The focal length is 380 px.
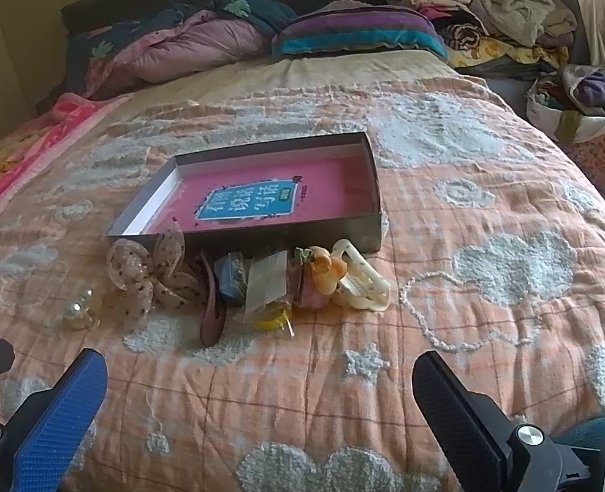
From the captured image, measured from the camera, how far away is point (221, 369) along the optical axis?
29.1cm

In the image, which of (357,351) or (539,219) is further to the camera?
(539,219)

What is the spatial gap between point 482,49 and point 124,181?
1602 mm

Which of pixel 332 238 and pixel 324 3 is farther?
pixel 324 3

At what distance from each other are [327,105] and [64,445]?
787 mm

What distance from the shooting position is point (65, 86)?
134.4cm

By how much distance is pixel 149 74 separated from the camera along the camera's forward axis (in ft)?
4.376

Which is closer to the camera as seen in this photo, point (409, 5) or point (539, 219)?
point (539, 219)

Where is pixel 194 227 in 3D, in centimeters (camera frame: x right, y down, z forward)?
(-13.0, -2.2, 44.3)

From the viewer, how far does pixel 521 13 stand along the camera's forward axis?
1.244 metres

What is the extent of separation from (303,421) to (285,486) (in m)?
0.051

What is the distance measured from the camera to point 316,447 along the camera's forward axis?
24.0 centimetres

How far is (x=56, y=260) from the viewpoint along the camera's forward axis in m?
0.438

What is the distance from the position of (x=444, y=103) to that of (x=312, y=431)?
676mm

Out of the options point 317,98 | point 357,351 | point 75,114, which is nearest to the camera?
point 357,351

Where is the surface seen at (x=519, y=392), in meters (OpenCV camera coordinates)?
(0.169, 0.109, 0.237)

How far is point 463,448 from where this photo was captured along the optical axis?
0.259 feet

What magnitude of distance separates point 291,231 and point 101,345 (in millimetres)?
217

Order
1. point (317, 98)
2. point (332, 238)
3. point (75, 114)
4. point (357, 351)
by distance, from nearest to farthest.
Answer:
point (357, 351) → point (332, 238) → point (317, 98) → point (75, 114)

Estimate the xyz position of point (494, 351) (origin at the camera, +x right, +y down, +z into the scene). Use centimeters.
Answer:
(15.7, 8.3, 26.7)

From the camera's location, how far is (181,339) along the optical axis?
12.55 inches

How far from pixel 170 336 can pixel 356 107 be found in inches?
23.76

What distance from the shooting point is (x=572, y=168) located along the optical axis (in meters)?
0.447
